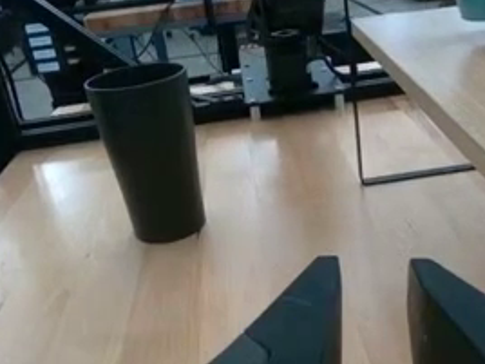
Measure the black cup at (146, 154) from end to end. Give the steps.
Actual size ≈ 14.6 cm
Edges: (133, 65), (160, 241)
Size in the image = √((160 − 133)² + (241 − 65)²) = 178 px
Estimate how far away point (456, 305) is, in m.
0.08
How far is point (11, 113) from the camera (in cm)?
69.4
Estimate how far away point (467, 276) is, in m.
0.39
